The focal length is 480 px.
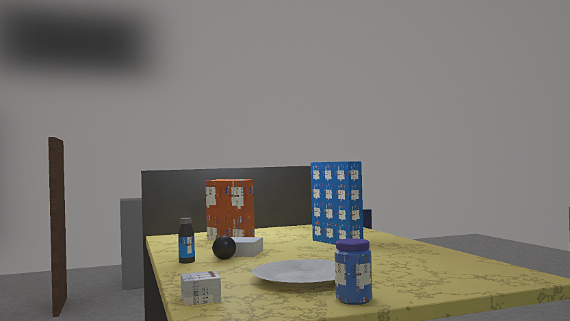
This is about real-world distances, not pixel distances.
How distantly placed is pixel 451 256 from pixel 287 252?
1.507 ft

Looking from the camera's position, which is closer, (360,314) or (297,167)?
(360,314)

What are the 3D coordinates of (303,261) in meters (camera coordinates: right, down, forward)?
(0.046, 0.252, 1.195)

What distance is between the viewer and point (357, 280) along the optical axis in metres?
0.881

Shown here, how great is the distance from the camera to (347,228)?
4.854 feet

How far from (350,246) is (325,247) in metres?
0.616

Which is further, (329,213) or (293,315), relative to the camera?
(329,213)

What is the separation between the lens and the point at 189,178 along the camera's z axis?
188.4cm

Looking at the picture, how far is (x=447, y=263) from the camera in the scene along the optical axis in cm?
121.4

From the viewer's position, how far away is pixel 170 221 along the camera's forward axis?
6.096 ft

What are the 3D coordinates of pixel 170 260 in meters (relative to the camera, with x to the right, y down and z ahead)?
(-0.322, 0.281, 1.350)

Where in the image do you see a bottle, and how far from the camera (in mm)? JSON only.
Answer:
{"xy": [186, 241], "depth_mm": 1303}

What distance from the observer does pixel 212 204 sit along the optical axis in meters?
1.699

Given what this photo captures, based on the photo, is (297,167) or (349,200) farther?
(297,167)

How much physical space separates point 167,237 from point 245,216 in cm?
35.0

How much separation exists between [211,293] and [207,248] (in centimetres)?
60.7

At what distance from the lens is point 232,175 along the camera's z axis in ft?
6.360

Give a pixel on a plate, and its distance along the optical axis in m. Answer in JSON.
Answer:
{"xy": [298, 272], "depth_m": 1.141}

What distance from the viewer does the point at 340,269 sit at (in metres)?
0.894

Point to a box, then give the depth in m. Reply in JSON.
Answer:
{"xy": [200, 287], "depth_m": 0.918}
